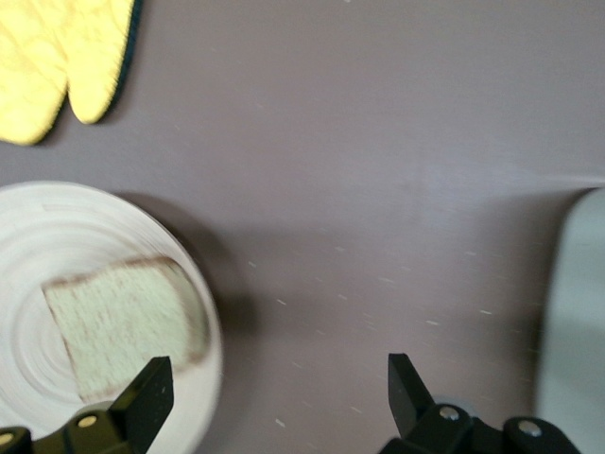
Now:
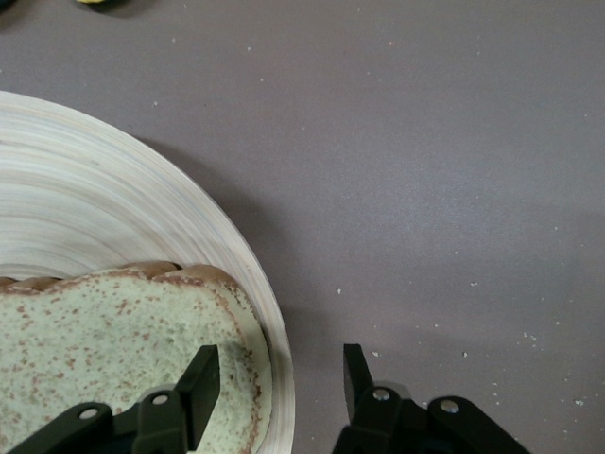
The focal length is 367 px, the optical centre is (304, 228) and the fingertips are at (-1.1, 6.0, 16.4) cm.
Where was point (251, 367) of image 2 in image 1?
[186, 306]
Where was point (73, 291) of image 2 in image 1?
[95, 280]
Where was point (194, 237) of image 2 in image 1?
[151, 243]
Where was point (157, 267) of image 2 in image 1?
[135, 260]
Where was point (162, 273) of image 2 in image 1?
[136, 263]
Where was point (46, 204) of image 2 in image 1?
[75, 237]
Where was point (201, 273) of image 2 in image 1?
[154, 260]
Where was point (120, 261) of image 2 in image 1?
[116, 260]
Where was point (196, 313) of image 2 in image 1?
[154, 282]
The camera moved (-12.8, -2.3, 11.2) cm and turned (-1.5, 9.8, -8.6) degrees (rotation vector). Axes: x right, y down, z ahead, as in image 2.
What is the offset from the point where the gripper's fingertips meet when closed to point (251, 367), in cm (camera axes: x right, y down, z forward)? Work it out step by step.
Match in image 1: (186, 306)
Lens distortion: small
Without the rotation = (186, 306) rotated by (1.5, -9.8, 8.6) degrees = (102, 277)
Disparity in x = 102 − 251 = -149 px
Pixels from centre = 102 − 304 = -202 px
Depth = (focal length × move right − pixels from centre × move ahead) ÷ disparity = (367 × (-12.8) − (-202) × 11.2) ÷ (-149) = (-4697.6 − (-2262.4)) ÷ (-149) = -2435.2 ÷ (-149) = 16.3 cm
Right of the camera = (x − centre x) × depth ÷ focal length = (251 − 304) × 16.3 ÷ 367 = -2.4 cm
Down from the camera = (y − centre y) × depth ÷ focal length = (367 − 228) × 16.3 ÷ 367 = 6.2 cm
Offset = (right, down, depth) − fingertips = (-2.4, 6.2, 16.3) − (-1.1, 6.0, 16.4) = (-1.3, 0.2, -0.1) cm
Would closing now pinch that exact spot? yes
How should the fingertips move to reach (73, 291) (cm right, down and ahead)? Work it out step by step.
Match in image 1: (95, 280)
Lens distortion: small
Without the rotation = (95, 280) rotated by (1.5, -9.8, 8.6) degrees = (-3, 235)
Disparity in x = -3 − 73 = -76 px
Pixels from centre = -3 − 304 = -307 px
Depth = (focal length × move right − pixels from centre × move ahead) ÷ disparity = (367 × (-12.8) − (-307) × 11.2) ÷ (-76) = (-4697.6 − (-3438.4)) ÷ (-76) = -1259.2 ÷ (-76) = 16.6 cm
Right of the camera ≈ -10.6 cm
Down from the camera ≈ 2.9 cm
Offset = (right, down, depth) − fingertips = (-10.6, 2.9, 16.6) − (-1.1, 6.0, 16.4) = (-9.5, -3.1, 0.2) cm
Would closing now pinch that exact spot? no
